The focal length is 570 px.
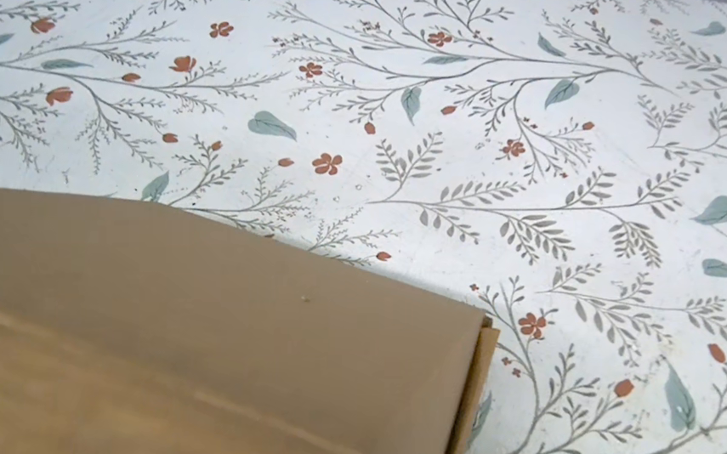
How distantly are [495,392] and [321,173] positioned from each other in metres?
0.151

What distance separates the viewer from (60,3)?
43.6 cm

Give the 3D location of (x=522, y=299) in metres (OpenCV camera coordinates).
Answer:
(0.077, 0.034, 0.271)

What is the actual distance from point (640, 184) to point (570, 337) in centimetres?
11.0

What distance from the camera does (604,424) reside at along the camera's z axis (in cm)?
22.9

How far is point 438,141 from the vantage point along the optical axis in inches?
13.45

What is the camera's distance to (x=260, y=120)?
14.02 inches

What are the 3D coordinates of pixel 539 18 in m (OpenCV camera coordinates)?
(0.125, -0.134, 0.416)

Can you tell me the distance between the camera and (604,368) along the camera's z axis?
24.6cm

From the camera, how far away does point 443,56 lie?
0.392 m

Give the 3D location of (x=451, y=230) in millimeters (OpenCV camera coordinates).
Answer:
(47, 3, 299)

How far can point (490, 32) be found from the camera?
408 millimetres

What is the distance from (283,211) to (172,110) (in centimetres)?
10.5

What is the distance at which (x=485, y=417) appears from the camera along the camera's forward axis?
0.233 metres

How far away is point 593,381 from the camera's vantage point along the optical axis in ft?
0.793
